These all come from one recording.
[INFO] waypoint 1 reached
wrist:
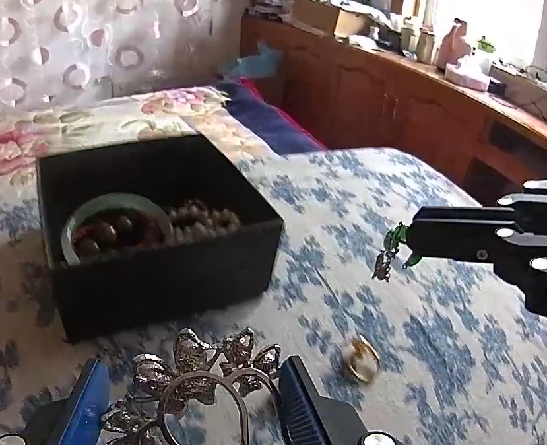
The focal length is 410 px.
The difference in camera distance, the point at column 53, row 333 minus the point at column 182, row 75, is -1.912 m.
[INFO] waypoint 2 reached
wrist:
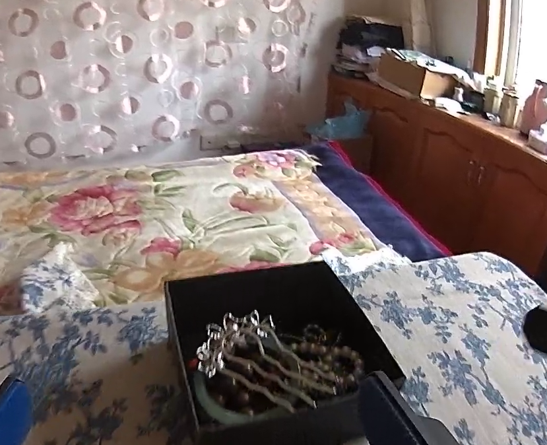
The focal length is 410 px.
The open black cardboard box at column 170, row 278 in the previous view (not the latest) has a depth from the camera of 0.205 m.
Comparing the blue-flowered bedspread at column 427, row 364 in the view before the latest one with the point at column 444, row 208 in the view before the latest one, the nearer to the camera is the point at column 444, row 208 in the view before the latest one.
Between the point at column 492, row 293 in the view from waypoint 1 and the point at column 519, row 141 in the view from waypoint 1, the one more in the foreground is the point at column 492, row 293 in the view from waypoint 1.
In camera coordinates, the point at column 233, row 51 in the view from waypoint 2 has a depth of 1.989 m.
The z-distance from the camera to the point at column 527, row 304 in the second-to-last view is 0.130 m.
